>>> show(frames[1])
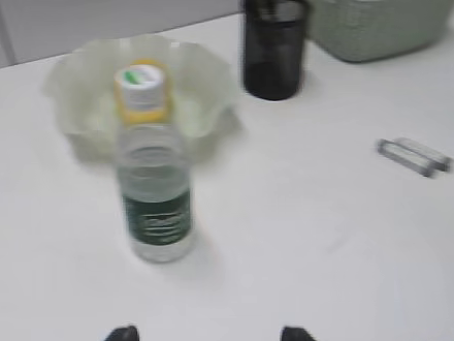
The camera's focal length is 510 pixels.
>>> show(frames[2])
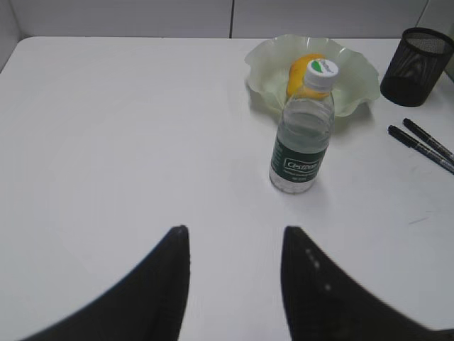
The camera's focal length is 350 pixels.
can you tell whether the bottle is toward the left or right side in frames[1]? left
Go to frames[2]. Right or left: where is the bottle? right
